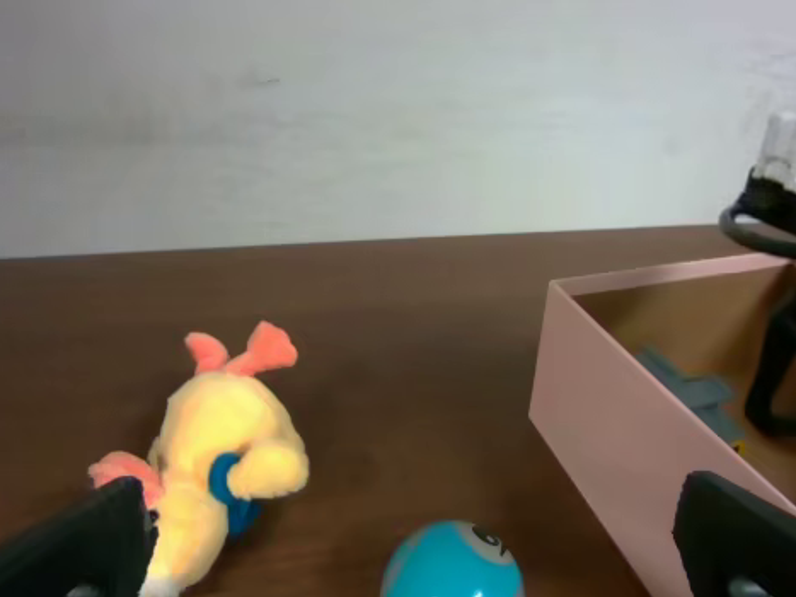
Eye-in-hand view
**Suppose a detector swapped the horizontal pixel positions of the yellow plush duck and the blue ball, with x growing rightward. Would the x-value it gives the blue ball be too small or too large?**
too small

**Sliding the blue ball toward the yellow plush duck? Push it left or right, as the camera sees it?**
left

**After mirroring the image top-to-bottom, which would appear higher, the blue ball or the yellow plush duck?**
the blue ball

